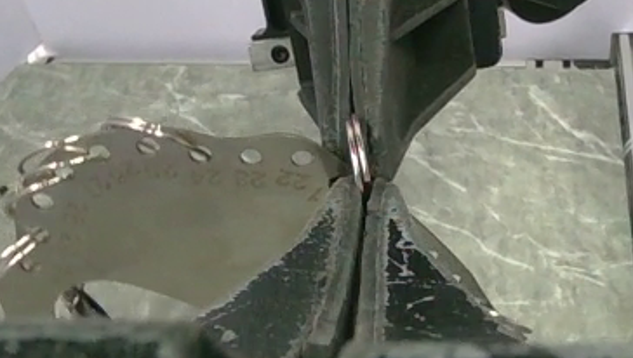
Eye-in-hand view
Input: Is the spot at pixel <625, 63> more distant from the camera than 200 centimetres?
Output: No
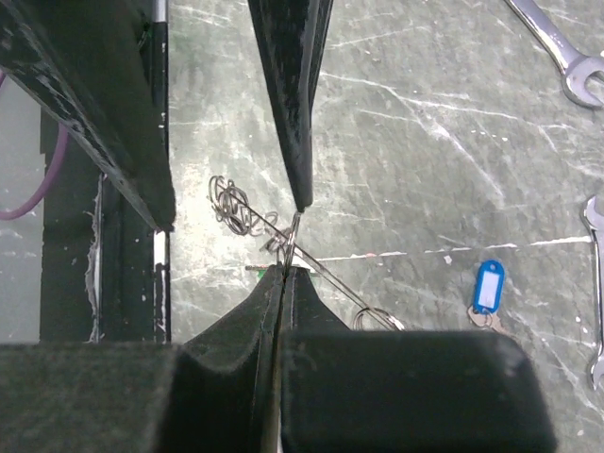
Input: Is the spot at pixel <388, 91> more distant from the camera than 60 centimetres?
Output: No
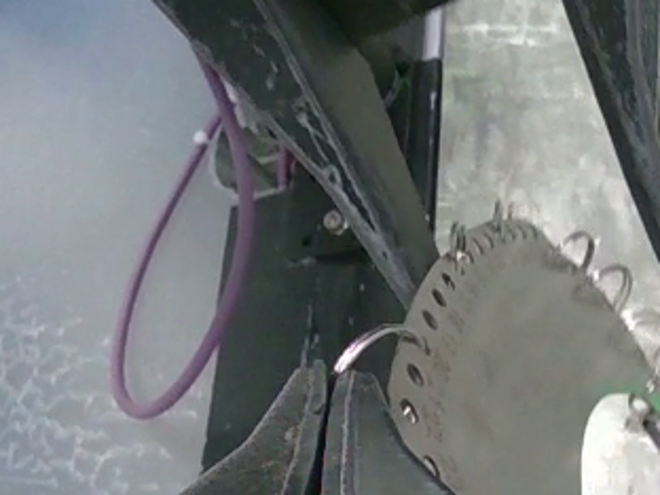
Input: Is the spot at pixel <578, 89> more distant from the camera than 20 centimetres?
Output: Yes
